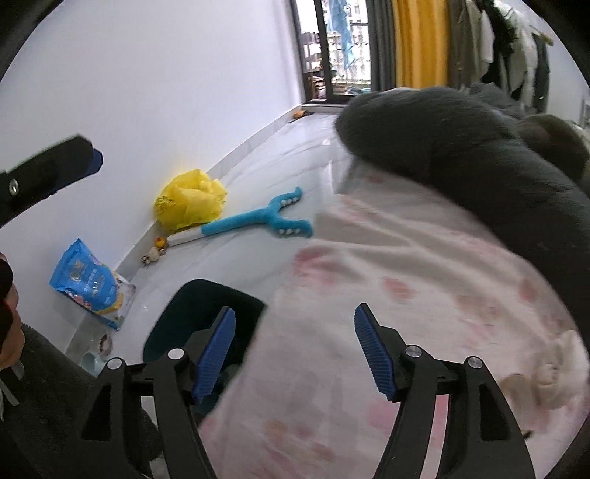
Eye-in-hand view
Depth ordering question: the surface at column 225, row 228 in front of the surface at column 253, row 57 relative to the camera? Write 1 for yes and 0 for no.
1
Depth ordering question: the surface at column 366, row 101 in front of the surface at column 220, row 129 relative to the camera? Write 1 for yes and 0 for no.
1
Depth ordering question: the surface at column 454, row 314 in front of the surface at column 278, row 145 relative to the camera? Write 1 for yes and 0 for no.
1
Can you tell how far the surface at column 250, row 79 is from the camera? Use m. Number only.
1.191
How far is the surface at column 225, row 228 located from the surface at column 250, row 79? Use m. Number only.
1.087
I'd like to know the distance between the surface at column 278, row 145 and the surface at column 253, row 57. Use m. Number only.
0.705
